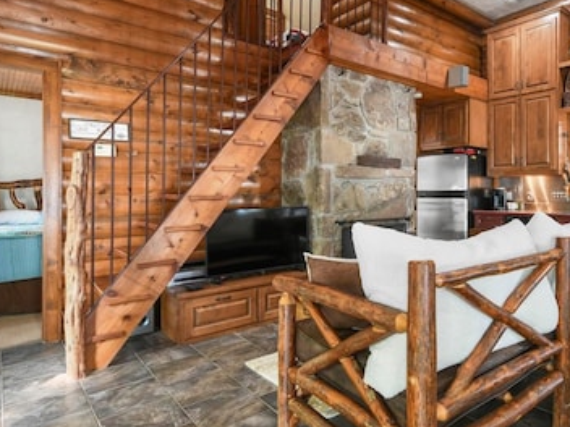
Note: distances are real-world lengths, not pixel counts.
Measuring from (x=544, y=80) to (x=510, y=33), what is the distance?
2.85 ft

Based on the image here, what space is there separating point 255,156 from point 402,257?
2.28 m

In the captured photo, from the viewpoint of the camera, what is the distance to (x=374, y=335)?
144 centimetres

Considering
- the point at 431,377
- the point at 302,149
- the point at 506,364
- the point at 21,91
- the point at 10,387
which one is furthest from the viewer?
the point at 21,91

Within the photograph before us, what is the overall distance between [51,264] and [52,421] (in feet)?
4.92

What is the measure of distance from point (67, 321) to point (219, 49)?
105 inches

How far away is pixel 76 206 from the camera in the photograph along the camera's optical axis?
3021 mm

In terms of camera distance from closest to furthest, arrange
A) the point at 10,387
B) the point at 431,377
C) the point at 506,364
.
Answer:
the point at 431,377, the point at 506,364, the point at 10,387

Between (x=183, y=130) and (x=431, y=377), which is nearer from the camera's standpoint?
(x=431, y=377)

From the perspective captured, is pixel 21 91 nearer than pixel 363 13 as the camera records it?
No

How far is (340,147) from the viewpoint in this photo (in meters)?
4.19

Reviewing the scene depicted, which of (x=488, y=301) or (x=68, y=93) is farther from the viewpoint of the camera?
(x=68, y=93)

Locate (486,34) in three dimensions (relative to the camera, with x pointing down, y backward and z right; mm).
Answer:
(-2550, -5187, 2862)

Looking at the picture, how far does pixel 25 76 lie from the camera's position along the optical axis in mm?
5306

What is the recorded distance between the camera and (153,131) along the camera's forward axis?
395 centimetres

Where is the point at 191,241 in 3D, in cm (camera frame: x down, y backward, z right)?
(20, -333, -64)

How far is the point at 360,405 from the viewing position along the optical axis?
1.62 m

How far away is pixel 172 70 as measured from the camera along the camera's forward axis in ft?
12.9

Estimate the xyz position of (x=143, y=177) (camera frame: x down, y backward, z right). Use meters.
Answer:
(-0.33, -3.88, -1.14)

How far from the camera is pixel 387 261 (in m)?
1.44

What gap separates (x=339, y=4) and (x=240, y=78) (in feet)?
6.94

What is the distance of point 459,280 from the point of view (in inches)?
52.6

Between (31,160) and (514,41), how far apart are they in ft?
22.7
